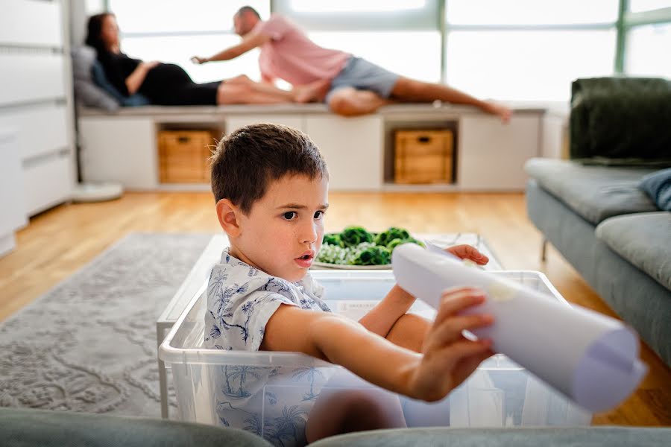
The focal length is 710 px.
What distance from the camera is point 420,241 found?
5.72ft

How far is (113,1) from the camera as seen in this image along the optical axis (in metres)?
5.15

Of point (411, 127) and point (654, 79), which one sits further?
point (411, 127)

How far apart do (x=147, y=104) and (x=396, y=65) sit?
1.78 metres

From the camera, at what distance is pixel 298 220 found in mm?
941

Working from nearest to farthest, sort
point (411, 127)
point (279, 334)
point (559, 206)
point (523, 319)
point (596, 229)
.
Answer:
point (523, 319), point (279, 334), point (596, 229), point (559, 206), point (411, 127)

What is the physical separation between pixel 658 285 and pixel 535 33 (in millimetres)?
3751

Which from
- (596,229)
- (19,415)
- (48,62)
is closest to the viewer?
(19,415)

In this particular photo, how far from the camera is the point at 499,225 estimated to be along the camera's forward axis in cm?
372

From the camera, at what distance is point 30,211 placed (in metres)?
3.82

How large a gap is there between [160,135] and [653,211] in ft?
11.3

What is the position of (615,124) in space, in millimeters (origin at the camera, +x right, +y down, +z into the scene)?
(1136, -401, 2887)

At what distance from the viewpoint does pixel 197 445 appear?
557 mm

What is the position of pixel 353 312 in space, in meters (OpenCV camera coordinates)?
(0.03, 0.16, 1.24)

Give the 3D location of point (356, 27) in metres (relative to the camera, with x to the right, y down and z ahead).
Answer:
(0.15, -1.41, 5.14)

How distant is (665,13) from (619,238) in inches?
109

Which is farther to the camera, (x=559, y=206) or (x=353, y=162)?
(x=353, y=162)

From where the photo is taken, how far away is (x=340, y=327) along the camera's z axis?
724 millimetres

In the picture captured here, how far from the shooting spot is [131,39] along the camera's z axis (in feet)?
17.1

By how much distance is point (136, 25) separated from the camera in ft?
17.0

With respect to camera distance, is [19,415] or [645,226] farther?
[645,226]

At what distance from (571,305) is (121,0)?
17.1 feet

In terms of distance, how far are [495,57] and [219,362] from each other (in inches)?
183
